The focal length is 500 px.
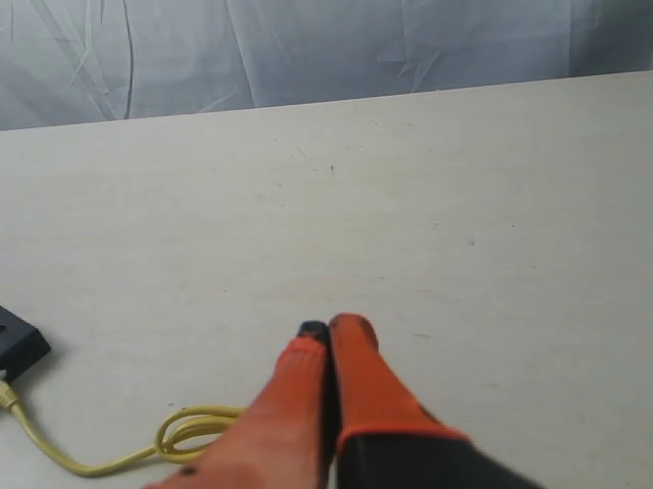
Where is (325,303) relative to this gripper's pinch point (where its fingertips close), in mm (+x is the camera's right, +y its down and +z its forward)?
(-1, 24, 249)

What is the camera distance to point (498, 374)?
30.3 centimetres

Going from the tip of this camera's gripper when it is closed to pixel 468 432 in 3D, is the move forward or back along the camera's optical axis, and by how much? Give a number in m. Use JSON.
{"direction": "forward", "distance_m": 0.156}

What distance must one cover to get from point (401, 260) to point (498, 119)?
25.8 cm

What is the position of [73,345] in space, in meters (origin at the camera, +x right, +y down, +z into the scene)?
(-0.182, 0.088, 0.367)

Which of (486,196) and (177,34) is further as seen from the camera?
(177,34)

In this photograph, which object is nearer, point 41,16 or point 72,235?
point 72,235

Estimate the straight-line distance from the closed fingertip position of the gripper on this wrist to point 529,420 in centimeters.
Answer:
20.5

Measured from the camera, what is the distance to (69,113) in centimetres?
86.5

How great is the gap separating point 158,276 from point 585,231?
0.343 meters

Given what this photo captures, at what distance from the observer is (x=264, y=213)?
47.5 centimetres

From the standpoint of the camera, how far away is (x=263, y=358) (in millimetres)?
336

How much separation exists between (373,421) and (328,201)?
0.405m

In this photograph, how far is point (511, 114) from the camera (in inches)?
22.34

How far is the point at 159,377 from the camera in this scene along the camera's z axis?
0.333m

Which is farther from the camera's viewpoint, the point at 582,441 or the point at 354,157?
the point at 354,157

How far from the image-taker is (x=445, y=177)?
0.482 m

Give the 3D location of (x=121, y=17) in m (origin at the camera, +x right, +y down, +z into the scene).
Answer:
(-0.302, -0.309, 0.755)

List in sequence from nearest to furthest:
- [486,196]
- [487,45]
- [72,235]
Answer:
1. [486,196]
2. [72,235]
3. [487,45]

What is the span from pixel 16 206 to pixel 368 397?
0.580 m

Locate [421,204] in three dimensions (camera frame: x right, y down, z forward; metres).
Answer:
(0.087, -0.019, 0.452)

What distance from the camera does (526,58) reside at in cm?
72.5

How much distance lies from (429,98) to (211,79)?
1.169 ft

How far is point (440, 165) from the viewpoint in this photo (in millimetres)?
501

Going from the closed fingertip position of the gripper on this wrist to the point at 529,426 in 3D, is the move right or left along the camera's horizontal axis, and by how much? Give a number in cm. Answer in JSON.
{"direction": "right", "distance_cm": 10.9}

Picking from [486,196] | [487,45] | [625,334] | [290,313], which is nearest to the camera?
[625,334]

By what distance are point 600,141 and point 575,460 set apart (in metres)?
0.346
